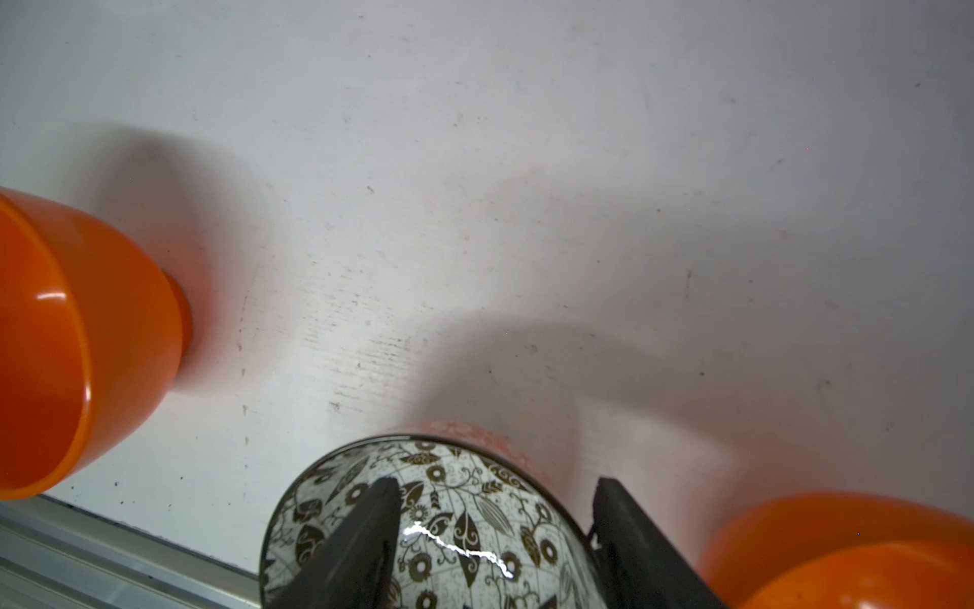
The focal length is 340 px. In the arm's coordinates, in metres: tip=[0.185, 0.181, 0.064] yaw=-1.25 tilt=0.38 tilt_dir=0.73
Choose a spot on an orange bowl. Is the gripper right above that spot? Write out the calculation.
Orange bowl: at (93, 311)
Where the gripper would land: (511, 409)
Gap right in the picture ≈ -0.139 m
Gap up in the picture ≈ 0.043 m
Picture right, in the arm's axes = (cos(yaw), sin(yaw)) = (cos(-1.25), sin(-1.25)) = (0.315, -0.949)
Picture up, in the arm's axes = (-sin(yaw), cos(yaw)) = (0.949, 0.315)
Move = gap right * picture right + gap up * picture up = -0.139 * (0.315, -0.949) + 0.043 * (0.949, 0.315) = (-0.003, 0.145) m
Goal = tip + move = (0.185, 0.181) + (-0.003, 0.145) = (0.182, 0.326) m
Length of the move = sqrt((-0.003)^2 + 0.145^2) = 0.145 m
Lined up (within 0.02 m)? 0.145 >= 0.02, so no
